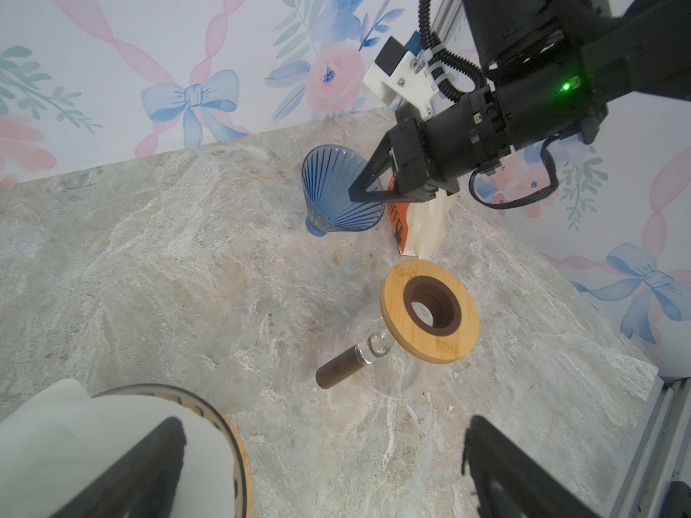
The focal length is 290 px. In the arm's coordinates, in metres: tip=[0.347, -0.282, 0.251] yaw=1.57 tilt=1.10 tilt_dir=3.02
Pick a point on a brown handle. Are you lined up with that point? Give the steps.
Brown handle: at (345, 364)
Spot straight below the gripper: (270, 470)
Offset right in the image: about 0.059 m
Offset up in the image: about 0.077 m
Image right, in the arm's axes = (cos(yaw), sin(yaw)) = (cos(1.57), sin(1.57)) = (0.001, 1.000)
Image up, in the arm's axes = (-sin(yaw), cos(yaw)) = (-1.000, 0.001)
Move = offset right * image right + offset up * image up = 0.059 * (0.001, 1.000) + 0.077 * (-1.000, 0.001) = (-0.077, 0.059) m
Goal = tip + move = (0.347, -0.282) + (-0.077, 0.059) = (0.270, -0.223) m
Length of the move = sqrt((-0.077)^2 + 0.059^2) = 0.097 m
Lined up (within 0.02 m)? 0.097 >= 0.02, so no
